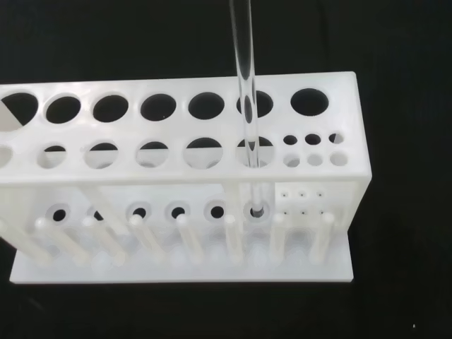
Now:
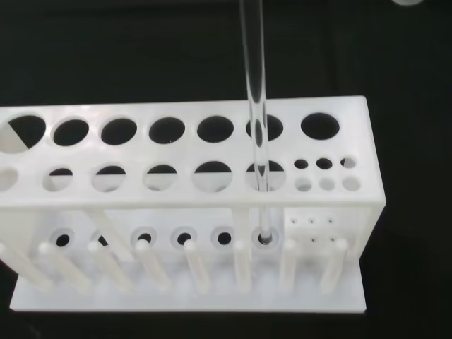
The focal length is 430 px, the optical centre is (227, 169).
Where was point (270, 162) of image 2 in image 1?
[260, 138]
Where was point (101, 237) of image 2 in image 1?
[96, 212]
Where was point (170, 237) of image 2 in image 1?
[164, 211]
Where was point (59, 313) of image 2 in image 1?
[58, 286]
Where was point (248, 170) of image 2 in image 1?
[239, 146]
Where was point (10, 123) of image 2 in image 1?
[3, 100]
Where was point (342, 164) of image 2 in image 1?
[331, 139]
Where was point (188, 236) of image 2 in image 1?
[182, 211]
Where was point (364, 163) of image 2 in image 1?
[352, 138]
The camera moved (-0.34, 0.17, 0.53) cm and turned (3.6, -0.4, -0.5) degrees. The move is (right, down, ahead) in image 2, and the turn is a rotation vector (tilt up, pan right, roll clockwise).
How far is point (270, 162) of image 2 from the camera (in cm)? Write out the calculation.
Match in image 1: (260, 138)
Lens distortion: small
Corrected for the turn = (260, 138) rotated by (-3.6, 0.4, 0.5) degrees = (263, 165)
Shift in x = 263 − 270 = -7 px, too small to triangulate
Depth ≈ 23.9 cm
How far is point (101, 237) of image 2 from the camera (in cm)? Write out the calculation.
Match in image 1: (96, 212)
Lens distortion: small
Corrected for the turn = (96, 212) rotated by (-3.6, 0.4, 0.5) degrees = (98, 238)
Shift in x = 98 − 101 = -3 px, too small to triangulate
Depth ≈ 31.2 cm
